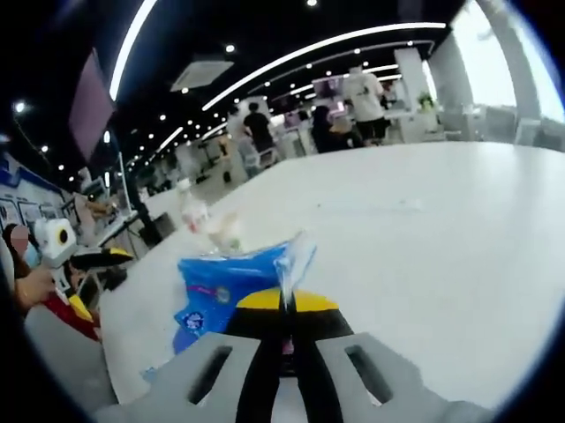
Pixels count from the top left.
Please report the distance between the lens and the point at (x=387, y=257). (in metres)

Somewhere near 0.231m.

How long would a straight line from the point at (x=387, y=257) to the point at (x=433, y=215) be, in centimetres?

Close to 13.8cm.

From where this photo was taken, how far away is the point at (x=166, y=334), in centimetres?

Maybe 20.0cm.

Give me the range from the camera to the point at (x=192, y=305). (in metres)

It's roughly 0.140m from the lens.

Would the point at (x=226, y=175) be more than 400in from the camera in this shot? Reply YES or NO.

NO

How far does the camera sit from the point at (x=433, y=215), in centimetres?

26.1cm or so.

